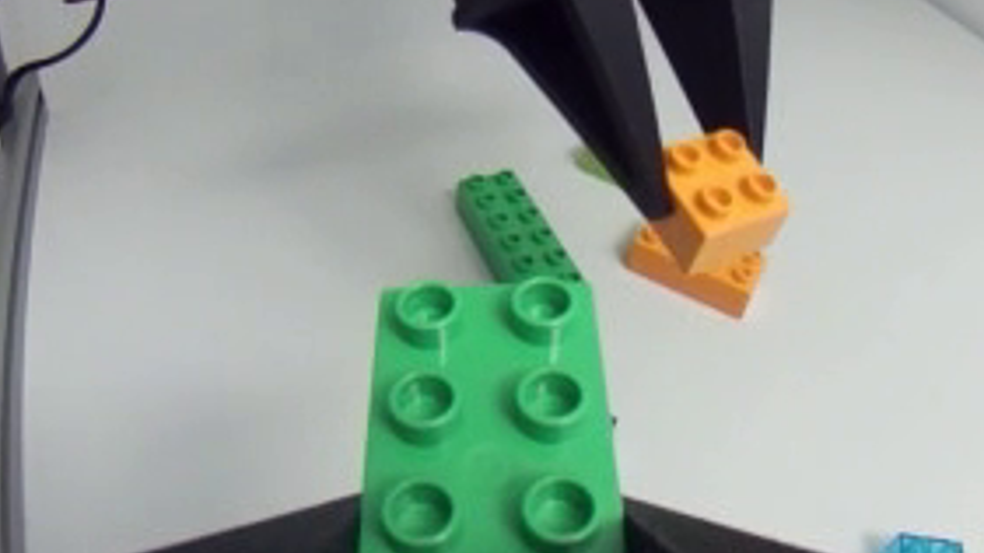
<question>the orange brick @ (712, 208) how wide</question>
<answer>~3.2 centimeters.</answer>
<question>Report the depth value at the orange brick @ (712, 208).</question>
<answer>~20.3 centimeters.</answer>
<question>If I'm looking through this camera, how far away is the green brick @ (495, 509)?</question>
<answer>~9.8 centimeters.</answer>
